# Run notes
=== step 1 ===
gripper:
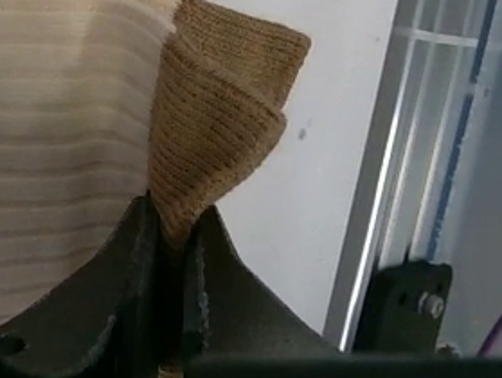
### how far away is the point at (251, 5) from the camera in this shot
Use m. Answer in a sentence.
From the lens, the point at (251, 5) is about 0.198 m away.

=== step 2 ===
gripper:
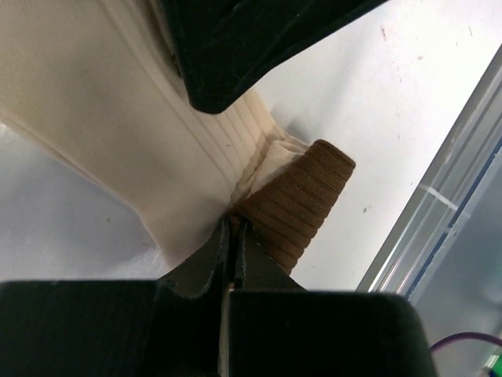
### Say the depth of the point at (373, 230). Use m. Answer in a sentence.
From where the picture was taken, the point at (373, 230) is about 0.235 m away.

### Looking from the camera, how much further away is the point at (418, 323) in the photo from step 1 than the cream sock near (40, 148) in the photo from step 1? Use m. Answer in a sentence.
Along the optical axis, the point at (418, 323) in the photo from step 1 is offset behind the cream sock near (40, 148) in the photo from step 1 by 0.203 m.

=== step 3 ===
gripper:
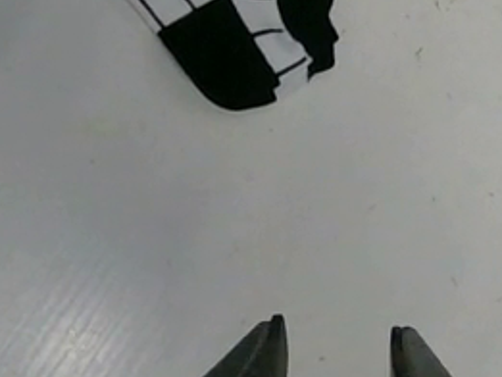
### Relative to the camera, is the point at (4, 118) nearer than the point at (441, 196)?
Yes

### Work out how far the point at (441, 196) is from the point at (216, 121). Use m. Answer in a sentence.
The real-world distance between the point at (441, 196) and the point at (216, 121) is approximately 0.140 m.

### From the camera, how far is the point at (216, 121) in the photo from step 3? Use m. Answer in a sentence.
The point at (216, 121) in the photo from step 3 is at a depth of 0.356 m.

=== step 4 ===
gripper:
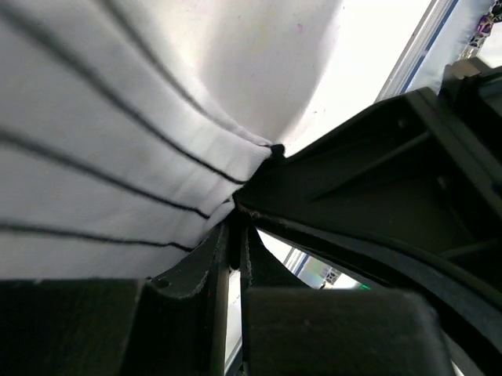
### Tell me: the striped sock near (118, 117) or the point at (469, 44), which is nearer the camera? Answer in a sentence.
Between the point at (469, 44) and the striped sock near (118, 117), the nearer to the camera turns out to be the striped sock near (118, 117).

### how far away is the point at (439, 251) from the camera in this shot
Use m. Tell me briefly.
The camera depth at the point at (439, 251) is 0.091 m.

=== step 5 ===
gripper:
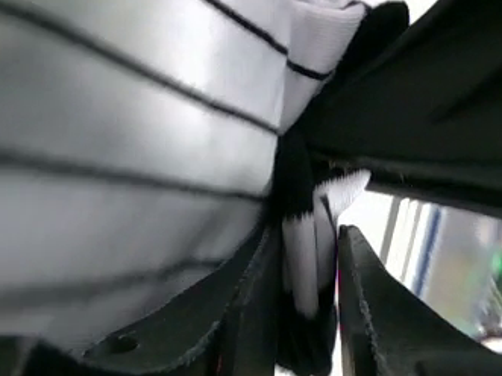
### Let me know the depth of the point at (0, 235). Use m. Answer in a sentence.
Measured from the camera, the point at (0, 235) is 0.089 m away.

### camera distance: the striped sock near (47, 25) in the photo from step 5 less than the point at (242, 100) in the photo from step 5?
Yes

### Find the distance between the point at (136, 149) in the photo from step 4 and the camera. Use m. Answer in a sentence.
In camera coordinates, the point at (136, 149) in the photo from step 4 has a depth of 0.085 m.

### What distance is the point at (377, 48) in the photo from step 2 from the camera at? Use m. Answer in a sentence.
The depth of the point at (377, 48) in the photo from step 2 is 0.173 m.

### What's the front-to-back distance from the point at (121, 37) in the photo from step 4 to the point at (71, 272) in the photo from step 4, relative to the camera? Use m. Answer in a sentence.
The range offset of the point at (71, 272) in the photo from step 4 beyond the point at (121, 37) in the photo from step 4 is 0.024 m.

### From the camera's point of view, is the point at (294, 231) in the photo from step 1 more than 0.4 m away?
No

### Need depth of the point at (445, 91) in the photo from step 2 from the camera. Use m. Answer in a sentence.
The image puts the point at (445, 91) in the photo from step 2 at a depth of 0.221 m.

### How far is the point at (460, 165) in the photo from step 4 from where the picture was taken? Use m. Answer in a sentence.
Relative to the camera, the point at (460, 165) in the photo from step 4 sits at a depth of 0.090 m.

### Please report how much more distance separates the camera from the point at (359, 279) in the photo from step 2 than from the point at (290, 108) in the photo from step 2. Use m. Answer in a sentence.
The depth of the point at (359, 279) in the photo from step 2 minus the depth of the point at (290, 108) in the photo from step 2 comes out to 0.091 m.

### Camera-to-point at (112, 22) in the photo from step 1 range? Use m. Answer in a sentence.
The point at (112, 22) in the photo from step 1 sits 0.131 m from the camera.

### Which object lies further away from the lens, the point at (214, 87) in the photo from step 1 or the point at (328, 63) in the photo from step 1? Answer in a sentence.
For the point at (214, 87) in the photo from step 1 versus the point at (328, 63) in the photo from step 1, the deeper object is the point at (328, 63) in the photo from step 1.

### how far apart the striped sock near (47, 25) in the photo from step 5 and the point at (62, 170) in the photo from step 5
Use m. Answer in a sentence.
A straight line from the striped sock near (47, 25) in the photo from step 5 to the point at (62, 170) in the photo from step 5 would be 0.022 m long.

